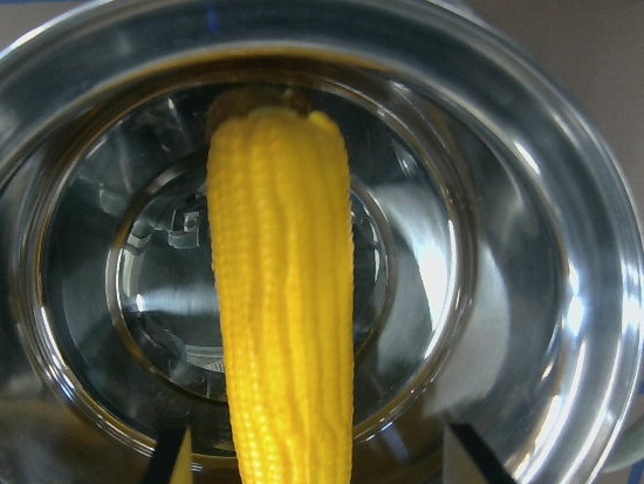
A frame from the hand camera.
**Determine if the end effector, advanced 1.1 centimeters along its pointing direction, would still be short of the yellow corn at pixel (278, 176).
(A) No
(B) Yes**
B

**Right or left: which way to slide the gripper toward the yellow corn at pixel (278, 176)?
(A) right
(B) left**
B

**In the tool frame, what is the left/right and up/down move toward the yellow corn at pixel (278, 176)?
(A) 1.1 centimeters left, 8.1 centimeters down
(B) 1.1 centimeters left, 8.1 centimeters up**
B

